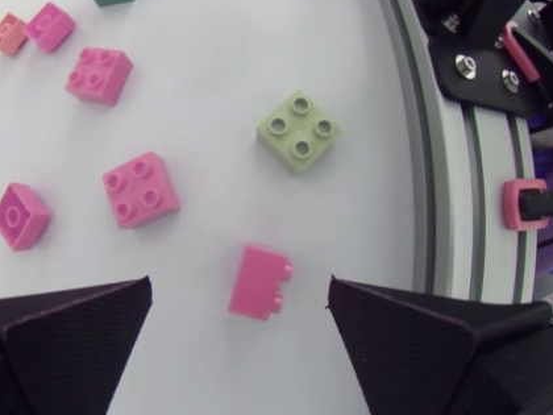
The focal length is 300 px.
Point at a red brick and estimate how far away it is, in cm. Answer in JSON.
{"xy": [261, 279], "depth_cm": 12.9}
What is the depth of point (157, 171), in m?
0.145
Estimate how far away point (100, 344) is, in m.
0.068
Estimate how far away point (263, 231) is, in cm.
16.1
